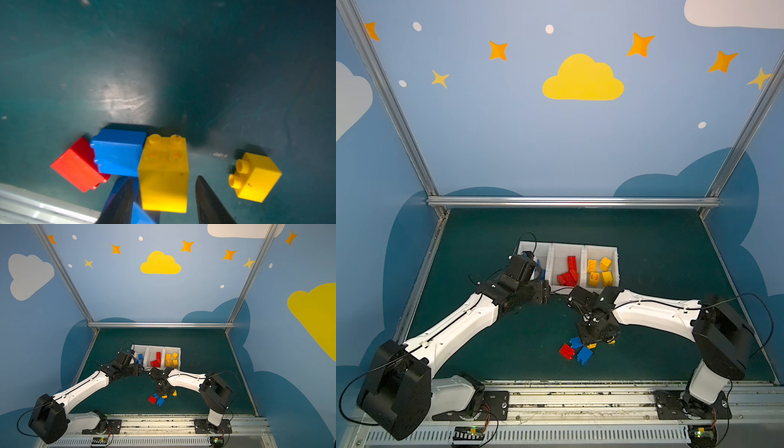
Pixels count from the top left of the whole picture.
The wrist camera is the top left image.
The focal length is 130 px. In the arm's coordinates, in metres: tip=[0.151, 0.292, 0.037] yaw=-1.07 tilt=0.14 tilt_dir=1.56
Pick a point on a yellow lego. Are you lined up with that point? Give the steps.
Yellow lego: pixel (165, 159)
Spot straight below the gripper: (159, 185)
Error right in the picture ≈ 0.003 m
Error up in the picture ≈ 0.021 m
Picture right, in the arm's axes = (cos(yaw), sin(yaw)) = (cos(-1.07), sin(-1.07)) = (0.480, -0.877)
Picture up, in the arm's axes = (-sin(yaw), cos(yaw)) = (0.877, 0.480)
Move = error right · picture right + error up · picture up = 0.003 · (0.480, -0.877) + 0.021 · (0.877, 0.480) = (0.020, 0.007) m
Target = tip + move = (0.151, 0.292) + (0.020, 0.007) = (0.171, 0.299) m
Length of the move = √(0.020² + 0.007²) = 0.021 m
Lined up (within 0.02 m)? 0.021 ≥ 0.02, so no
